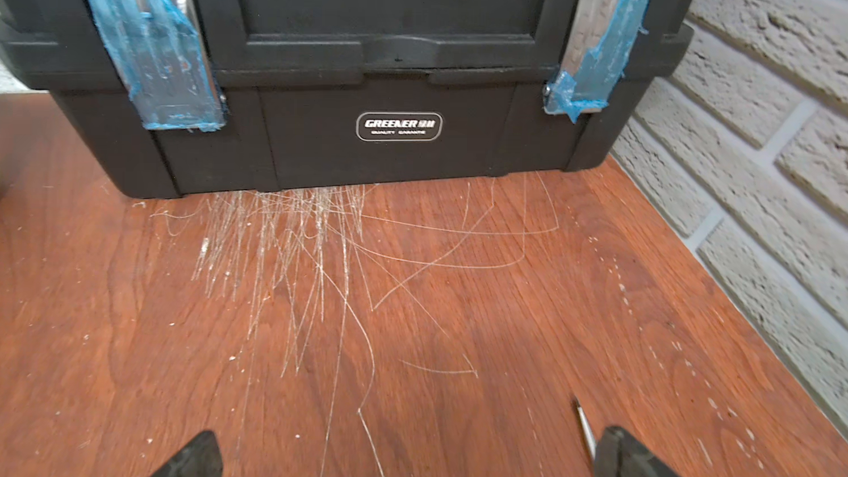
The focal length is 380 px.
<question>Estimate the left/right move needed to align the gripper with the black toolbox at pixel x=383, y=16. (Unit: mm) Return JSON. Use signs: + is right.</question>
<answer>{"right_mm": -17}</answer>
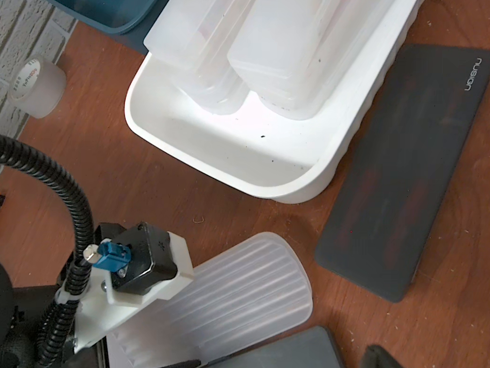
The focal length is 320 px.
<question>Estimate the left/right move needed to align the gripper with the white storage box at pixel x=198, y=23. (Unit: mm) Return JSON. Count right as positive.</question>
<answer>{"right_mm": -34}</answer>
